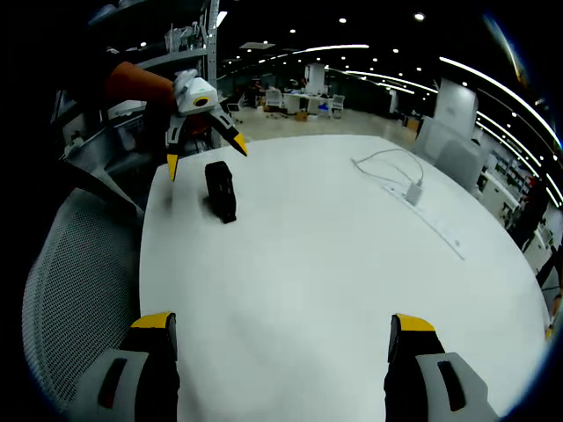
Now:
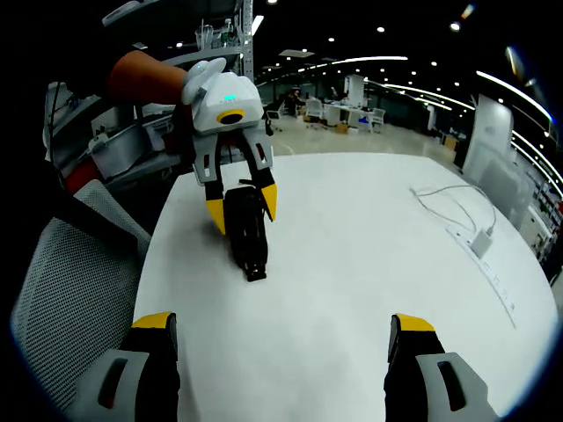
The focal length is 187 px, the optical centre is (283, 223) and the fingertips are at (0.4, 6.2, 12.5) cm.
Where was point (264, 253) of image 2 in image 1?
[233, 205]
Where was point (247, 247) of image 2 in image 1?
[221, 201]
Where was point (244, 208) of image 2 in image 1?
[220, 171]
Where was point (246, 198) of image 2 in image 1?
[220, 166]
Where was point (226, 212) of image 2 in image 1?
[208, 178]
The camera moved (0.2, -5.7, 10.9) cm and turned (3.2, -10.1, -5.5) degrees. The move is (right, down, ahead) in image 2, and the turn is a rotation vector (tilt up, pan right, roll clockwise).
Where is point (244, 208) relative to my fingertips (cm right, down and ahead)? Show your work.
In image 1: (220, 171)
Lens distortion: too large to triangulate
Estimated depth ≈ 20.4 cm
Right of the camera = (x − centre x) × depth ÷ focal length = (244 − 283) × 20.4 ÷ 187 = -4.3 cm
Down from the camera = (y − centre y) × depth ÷ focal length = (208 − 223) × 20.4 ÷ 187 = -1.6 cm
From the fingertips = (right, down, depth) − fingertips = (-4.3, -1.6, 20.4) − (0.4, 6.2, 12.5) = (-4.7, -7.8, 7.9) cm
Between the fingers? no
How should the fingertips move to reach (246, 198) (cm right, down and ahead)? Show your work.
In image 1: (220, 166)
Lens distortion: too large to triangulate
Estimated depth ≈ 20.5 cm
Right of the camera ≈ -4.2 cm
Down from the camera ≈ -2.8 cm
From the fingertips = (right, down, depth) − fingertips = (-4.2, -2.8, 20.5) − (0.4, 6.2, 12.5) = (-4.6, -9.0, 8.0) cm
Between the fingers? no
